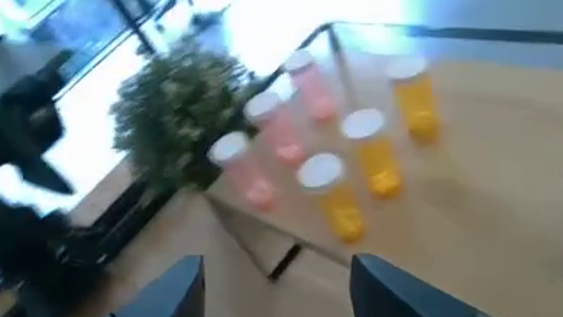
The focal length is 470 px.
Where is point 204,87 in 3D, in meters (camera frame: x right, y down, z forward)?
(-0.077, -0.070, 0.471)

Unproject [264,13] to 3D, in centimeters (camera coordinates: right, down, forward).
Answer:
(-11.9, -92.0, 307.7)

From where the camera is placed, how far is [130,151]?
498 millimetres

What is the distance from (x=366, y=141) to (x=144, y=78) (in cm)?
27.8

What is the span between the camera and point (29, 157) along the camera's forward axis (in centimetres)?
35.7

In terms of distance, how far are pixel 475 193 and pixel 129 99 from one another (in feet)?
1.123

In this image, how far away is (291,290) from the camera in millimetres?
484

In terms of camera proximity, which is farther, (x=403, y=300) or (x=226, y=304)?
(x=226, y=304)

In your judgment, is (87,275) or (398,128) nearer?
(398,128)

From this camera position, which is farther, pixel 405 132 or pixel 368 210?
pixel 405 132

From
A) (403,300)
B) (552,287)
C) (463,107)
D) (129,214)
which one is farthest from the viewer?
(129,214)

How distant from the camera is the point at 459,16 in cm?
225.7

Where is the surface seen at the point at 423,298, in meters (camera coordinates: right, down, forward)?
(0.024, 0.024, 0.082)

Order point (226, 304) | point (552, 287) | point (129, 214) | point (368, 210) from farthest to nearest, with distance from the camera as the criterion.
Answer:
point (129, 214) → point (226, 304) → point (368, 210) → point (552, 287)

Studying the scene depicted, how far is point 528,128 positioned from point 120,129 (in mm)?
375

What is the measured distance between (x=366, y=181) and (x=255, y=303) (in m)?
0.223

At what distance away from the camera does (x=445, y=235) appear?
0.289 meters

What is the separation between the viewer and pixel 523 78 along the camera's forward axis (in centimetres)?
35.8

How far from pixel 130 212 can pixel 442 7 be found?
6.929 ft

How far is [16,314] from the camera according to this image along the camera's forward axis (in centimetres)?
60.2

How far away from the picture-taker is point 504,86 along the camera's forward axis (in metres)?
0.361

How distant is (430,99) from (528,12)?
2059mm

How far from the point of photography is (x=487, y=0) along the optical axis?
2258 millimetres
